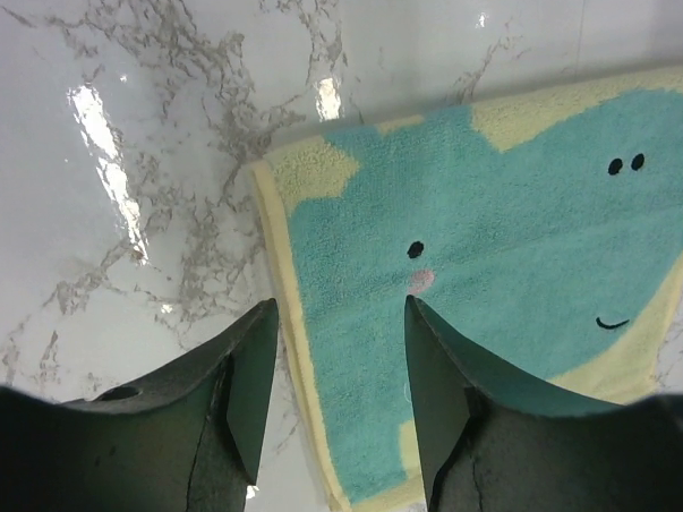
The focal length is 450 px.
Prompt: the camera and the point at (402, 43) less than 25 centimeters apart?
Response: Yes

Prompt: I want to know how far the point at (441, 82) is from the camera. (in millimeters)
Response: 179 millimeters

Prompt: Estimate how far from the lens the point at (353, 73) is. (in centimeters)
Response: 16.7 centimeters

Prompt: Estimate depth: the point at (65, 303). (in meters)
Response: 0.171 meters

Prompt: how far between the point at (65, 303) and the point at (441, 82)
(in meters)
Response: 0.173 meters

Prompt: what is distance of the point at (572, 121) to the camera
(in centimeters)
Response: 19.3 centimeters

